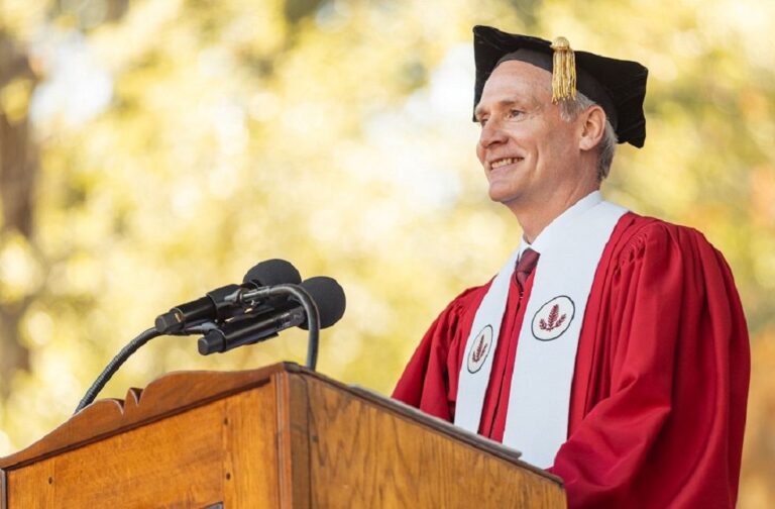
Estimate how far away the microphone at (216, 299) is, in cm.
541.0
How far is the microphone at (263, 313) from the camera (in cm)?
543.4
